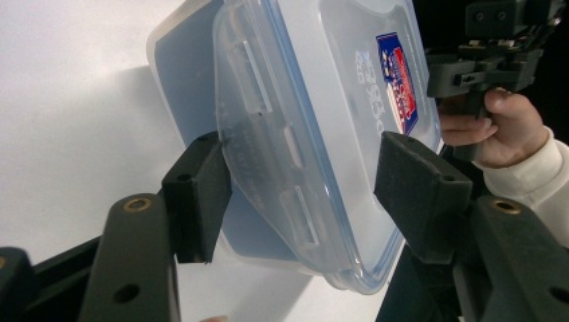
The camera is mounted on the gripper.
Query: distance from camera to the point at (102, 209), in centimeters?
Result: 10.3 centimeters
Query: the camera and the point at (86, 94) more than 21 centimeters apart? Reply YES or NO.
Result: NO
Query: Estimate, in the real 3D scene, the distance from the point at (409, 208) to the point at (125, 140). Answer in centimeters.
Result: 10.7 centimeters
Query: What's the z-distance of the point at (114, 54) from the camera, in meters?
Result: 0.123 meters
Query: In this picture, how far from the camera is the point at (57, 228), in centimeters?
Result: 9.2 centimeters
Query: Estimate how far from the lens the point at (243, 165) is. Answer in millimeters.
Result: 95 millimeters
